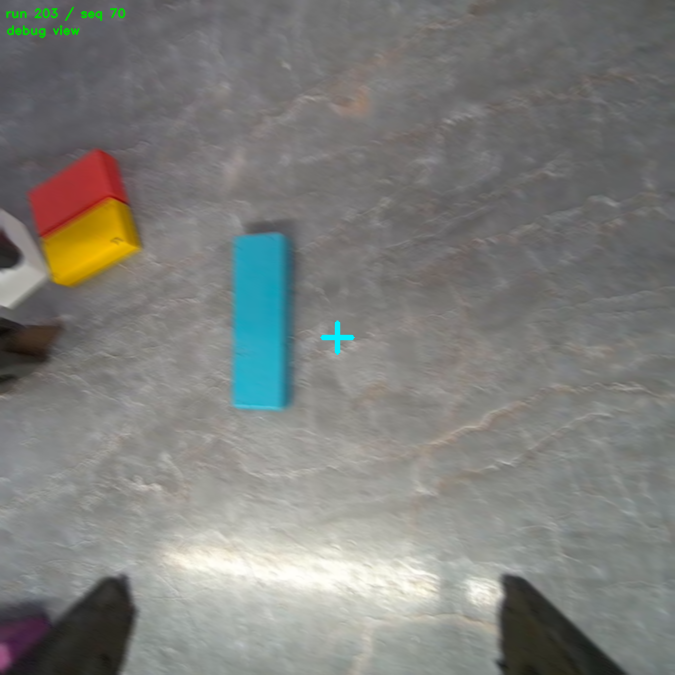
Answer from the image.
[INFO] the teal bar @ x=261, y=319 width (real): 3.2cm.
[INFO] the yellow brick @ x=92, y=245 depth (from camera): 25.6cm.
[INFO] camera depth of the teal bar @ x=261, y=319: 23.1cm.
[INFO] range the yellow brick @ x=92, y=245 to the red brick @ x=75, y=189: 3.5cm.
